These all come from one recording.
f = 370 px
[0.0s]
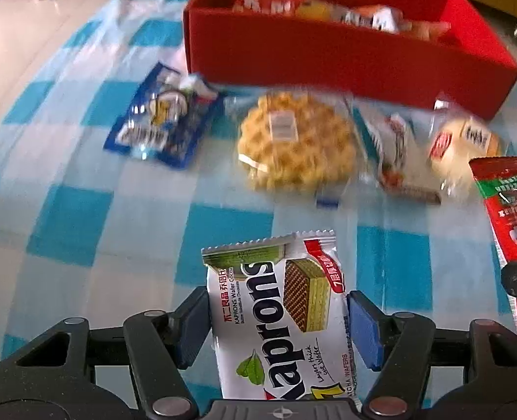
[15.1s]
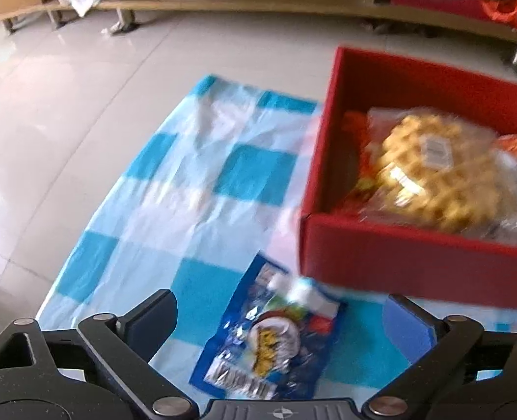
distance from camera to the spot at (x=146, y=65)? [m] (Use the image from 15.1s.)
0.870

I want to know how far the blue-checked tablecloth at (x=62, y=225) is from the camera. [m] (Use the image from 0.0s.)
0.229

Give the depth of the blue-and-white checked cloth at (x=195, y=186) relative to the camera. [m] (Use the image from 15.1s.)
0.286

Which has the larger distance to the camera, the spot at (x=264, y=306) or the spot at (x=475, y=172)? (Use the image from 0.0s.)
spot at (x=475, y=172)

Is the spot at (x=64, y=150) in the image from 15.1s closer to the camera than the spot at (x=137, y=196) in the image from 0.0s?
No

